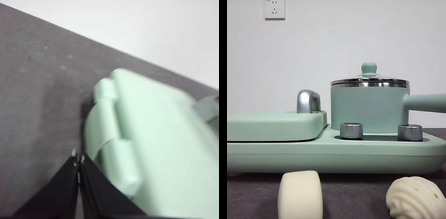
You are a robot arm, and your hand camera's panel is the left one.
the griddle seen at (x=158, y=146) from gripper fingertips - 13.1 cm.
